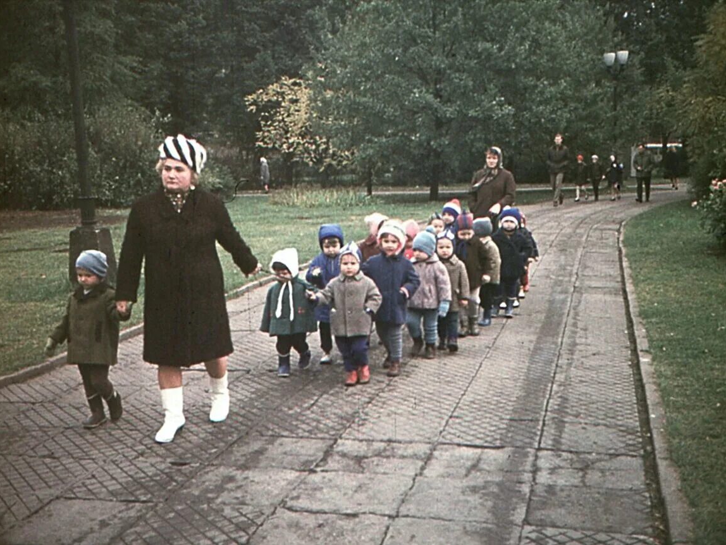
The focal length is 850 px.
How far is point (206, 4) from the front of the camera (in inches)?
1247

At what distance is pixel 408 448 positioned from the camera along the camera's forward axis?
5881 millimetres

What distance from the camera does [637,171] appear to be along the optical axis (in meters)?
30.0

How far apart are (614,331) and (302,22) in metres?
41.5

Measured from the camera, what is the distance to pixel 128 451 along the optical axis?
5899mm

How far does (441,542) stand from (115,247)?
14.7 m

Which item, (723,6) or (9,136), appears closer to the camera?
(723,6)

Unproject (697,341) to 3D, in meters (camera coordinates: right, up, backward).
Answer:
(3.41, -0.70, -8.73)

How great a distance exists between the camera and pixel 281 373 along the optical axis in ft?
26.4

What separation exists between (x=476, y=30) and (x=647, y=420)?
89.6 ft

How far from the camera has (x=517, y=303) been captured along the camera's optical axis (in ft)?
38.2

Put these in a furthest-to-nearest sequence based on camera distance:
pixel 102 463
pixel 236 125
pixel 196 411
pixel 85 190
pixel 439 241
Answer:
pixel 236 125 > pixel 85 190 > pixel 439 241 > pixel 196 411 > pixel 102 463

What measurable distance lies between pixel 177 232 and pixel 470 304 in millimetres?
4565

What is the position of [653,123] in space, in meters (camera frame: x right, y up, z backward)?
(15.28, 7.85, -44.92)

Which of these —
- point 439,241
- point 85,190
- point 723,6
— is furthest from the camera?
point 723,6

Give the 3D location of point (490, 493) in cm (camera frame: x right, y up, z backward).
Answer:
(76, -132, -509)

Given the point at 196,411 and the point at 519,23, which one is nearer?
the point at 196,411

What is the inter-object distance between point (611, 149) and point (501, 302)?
30504 millimetres

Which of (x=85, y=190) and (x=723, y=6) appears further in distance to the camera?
(x=723, y=6)

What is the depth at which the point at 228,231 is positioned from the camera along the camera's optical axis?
6.31 metres

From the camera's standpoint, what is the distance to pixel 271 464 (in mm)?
5609

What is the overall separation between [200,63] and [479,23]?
1374 centimetres

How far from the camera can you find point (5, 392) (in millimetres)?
7471
